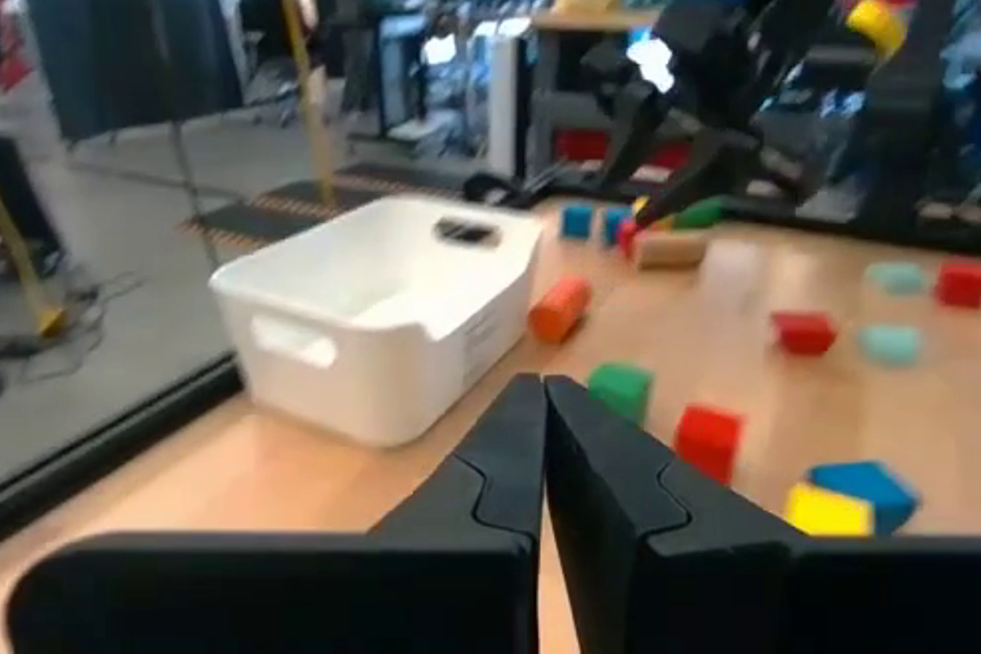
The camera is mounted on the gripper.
Prompt: After turning this image 90 degrees to the right, is the red cube at (708,431) in the bottom or top half?
Response: bottom

Prompt: If the camera were level and pointing due north, would the red cube at (708,431) be toward the east or west?
Response: east

